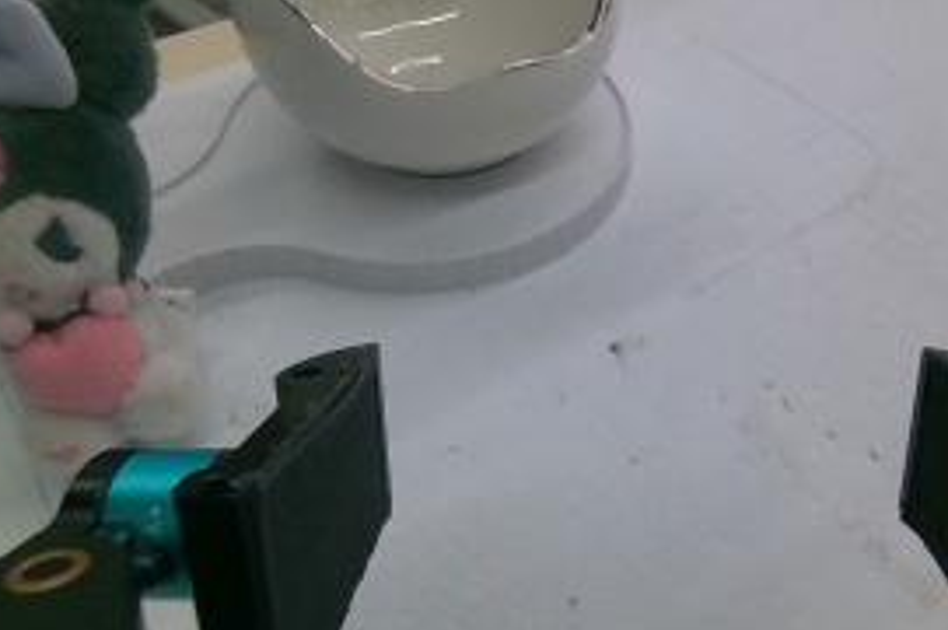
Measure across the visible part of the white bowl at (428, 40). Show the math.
Real span: about 11.8 cm
Edges: (250, 56), (606, 56)
Apparent span = 606 - 250 = 356 px
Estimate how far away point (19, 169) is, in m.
0.173
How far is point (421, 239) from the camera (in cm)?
27.0
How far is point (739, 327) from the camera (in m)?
0.266
